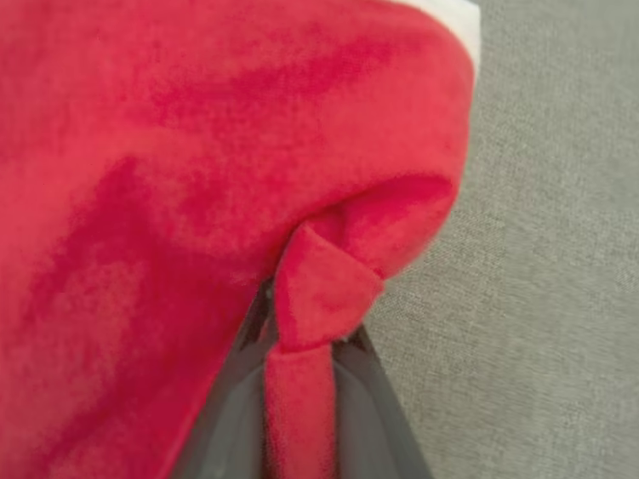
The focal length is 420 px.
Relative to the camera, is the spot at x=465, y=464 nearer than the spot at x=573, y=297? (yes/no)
Yes.

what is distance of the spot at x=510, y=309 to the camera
Seen from the camera, the spot at x=510, y=309 lies at a depth of 17.5 centimeters.

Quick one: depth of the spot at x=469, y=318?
The distance between the camera and the spot at x=469, y=318 comes out to 16.8 centimeters.

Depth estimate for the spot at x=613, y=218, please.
From the viewpoint of this photo, the spot at x=613, y=218 is 20.6 centimeters away.

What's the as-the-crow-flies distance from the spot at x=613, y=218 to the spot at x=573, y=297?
The real-world distance between the spot at x=613, y=218 and the spot at x=573, y=297 is approximately 5.1 centimeters.

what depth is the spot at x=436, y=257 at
The spot at x=436, y=257 sits 16.8 centimeters from the camera.

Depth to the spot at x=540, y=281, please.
The distance from the camera to the spot at x=540, y=281 is 18.3 centimeters.

